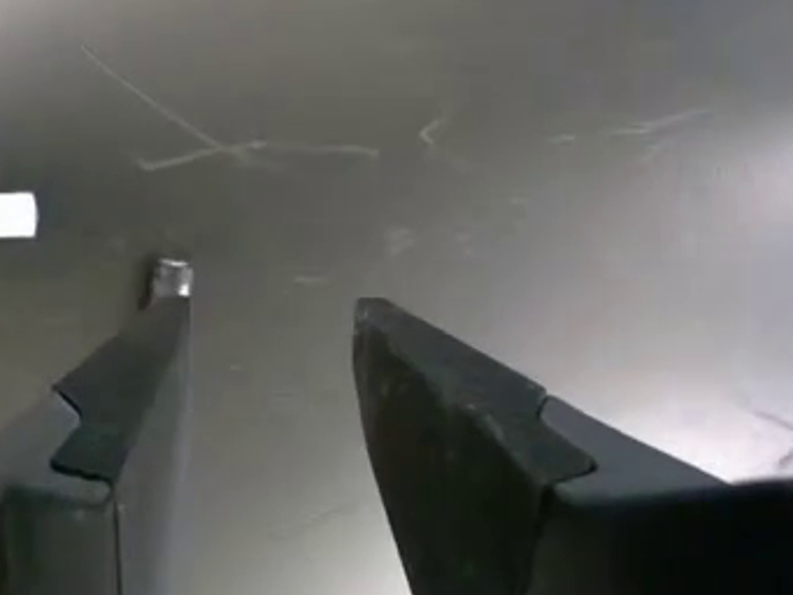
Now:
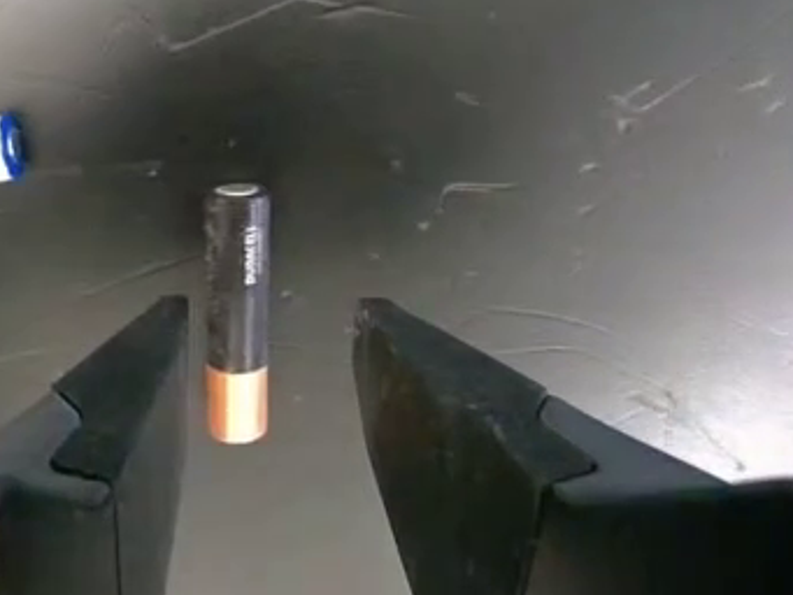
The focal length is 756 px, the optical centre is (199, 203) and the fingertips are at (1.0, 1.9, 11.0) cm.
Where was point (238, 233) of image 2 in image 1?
[175, 289]
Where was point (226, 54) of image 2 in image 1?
[176, 176]
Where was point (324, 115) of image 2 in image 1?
[229, 221]
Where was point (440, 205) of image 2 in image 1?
[289, 289]
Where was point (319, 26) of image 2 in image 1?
[232, 167]
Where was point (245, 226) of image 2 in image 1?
[180, 285]
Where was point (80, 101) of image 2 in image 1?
[78, 191]
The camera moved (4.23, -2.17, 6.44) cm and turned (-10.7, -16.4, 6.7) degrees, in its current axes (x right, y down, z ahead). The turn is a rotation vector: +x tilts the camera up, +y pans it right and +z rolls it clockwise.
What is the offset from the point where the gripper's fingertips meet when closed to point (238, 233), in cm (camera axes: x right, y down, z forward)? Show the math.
Same point in image 1: (175, 289)
Lens distortion: small
Without the rotation = (175, 289) rotated by (10.7, 16.4, -6.7) degrees = (398, 136)
Parallax in x = 398 − 238 = 160 px
Pixels from centre = 398 − 199 = 199 px
Depth = (focal length × move right − pixels from centre × move ahead) / parallax = (756 × 4.23 − 199 × 6.44) / 160 = (3197.88 − 1281.56) / 160 = 1916.32 / 160 = 12.0 cm
Right of the camera = (x − centre x) × depth / focal length = (238 − 199) × 12.0 / 756 = 0.6 cm
Down from the camera = (y − centre y) × depth / focal length = (233 − 203) × 12.0 / 756 = 0.5 cm
From the fingertips = (right, down, depth) − fingertips = (0.6, 0.5, 12.0) − (1.0, 1.9, 11.0) = (-0.4, -1.4, 1.0) cm
Would the fingertips close on that exact spot? maybe
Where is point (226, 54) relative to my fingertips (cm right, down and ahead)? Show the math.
Same point in image 1: (176, 176)
Lens distortion: small
Without the rotation = (176, 176) rotated by (10.7, 16.4, -6.7) degrees = (387, 18)
Parallax in x = 387 − 226 = 161 px
Pixels from centre = 387 − 199 = 188 px
Depth = (focal length × move right − pixels from centre × move ahead) / parallax = (756 × 4.23 − 188 × 6.44) / 161 = (3197.88 − 1210.72) / 161 = 1987.16 / 161 = 12.3 cm
Right of the camera = (x − centre x) × depth / focal length = (226 − 199) × 12.3 / 756 = 0.4 cm
Down from the camera = (y − centre y) × depth / focal length = (54 − 203) × 12.3 / 756 = -2.4 cm
From the fingertips = (right, down, depth) − fingertips = (0.4, -2.4, 12.3) − (1.0, 1.9, 11.0) = (-0.6, -4.3, 1.3) cm
Would the fingertips close on that exact spot? no
